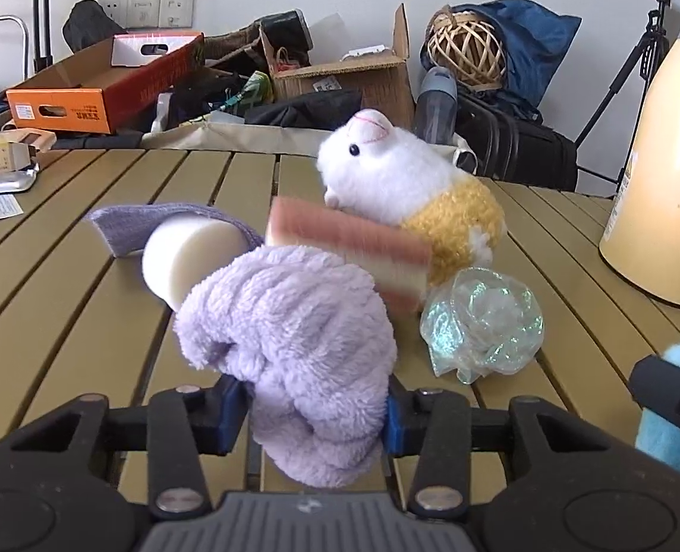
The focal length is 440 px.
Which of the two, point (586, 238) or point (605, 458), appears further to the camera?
point (586, 238)

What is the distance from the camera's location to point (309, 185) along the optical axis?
47.9cm

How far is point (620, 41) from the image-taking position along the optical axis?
1001mm

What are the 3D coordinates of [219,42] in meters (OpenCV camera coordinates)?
(-0.269, -0.529, 0.881)

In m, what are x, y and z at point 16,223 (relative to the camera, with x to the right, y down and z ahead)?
(-0.298, -0.046, 0.329)

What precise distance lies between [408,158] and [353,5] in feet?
2.985

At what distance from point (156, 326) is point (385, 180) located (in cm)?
15.8

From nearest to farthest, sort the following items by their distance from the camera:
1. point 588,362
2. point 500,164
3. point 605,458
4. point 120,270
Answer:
1. point 605,458
2. point 588,362
3. point 120,270
4. point 500,164

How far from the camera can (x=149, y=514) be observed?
0.180ft

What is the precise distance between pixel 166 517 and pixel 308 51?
0.984 m

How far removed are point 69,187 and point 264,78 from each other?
0.428 metres

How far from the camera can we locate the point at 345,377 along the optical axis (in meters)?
0.111

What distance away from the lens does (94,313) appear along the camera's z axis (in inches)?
9.71

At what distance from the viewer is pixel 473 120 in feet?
2.161

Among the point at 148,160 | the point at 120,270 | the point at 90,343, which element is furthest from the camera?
the point at 148,160

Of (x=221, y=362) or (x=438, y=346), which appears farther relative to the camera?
(x=438, y=346)

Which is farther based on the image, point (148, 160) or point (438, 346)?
point (148, 160)

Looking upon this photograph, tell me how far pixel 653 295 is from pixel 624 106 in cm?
102.9

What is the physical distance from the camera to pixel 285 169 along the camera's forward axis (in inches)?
20.37

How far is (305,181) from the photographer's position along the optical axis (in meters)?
0.488

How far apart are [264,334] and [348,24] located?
3.453 ft

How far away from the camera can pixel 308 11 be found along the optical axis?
93.5 centimetres

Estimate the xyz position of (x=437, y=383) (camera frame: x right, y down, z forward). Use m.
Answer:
(0.054, 0.060, 0.238)
